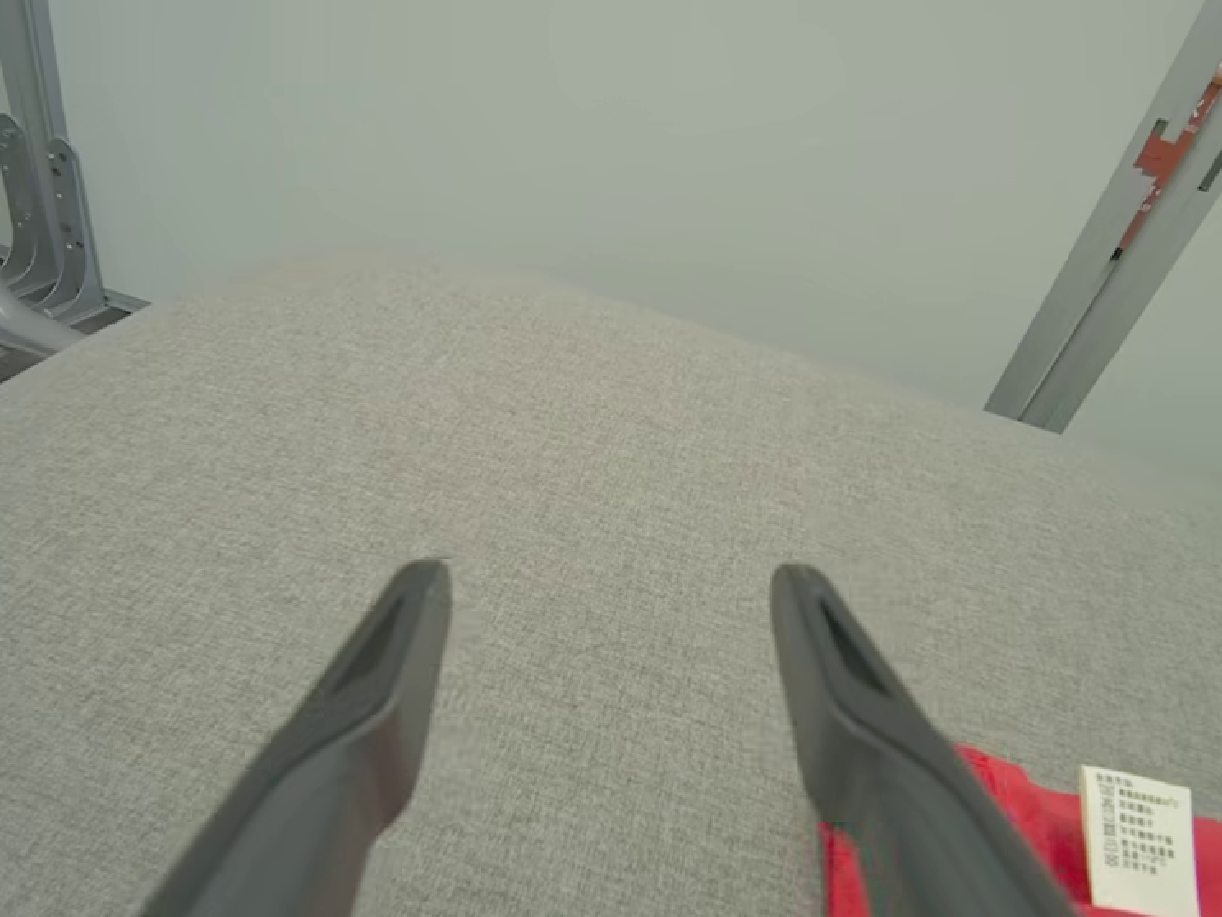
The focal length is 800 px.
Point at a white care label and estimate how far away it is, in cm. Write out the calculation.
Location: (1137, 807)
Edges: (1134, 774), (1145, 915)
Apparent size = √((1145 − 1134)² + (915 − 774)²) = 141 px
Real size ≈ 3.1 cm
Distance from the camera = focal length × real size ÷ apparent size = 800 × 3.1 ÷ 141 = 17.6 cm
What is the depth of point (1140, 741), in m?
0.246
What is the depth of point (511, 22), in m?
0.640
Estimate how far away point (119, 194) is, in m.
0.826
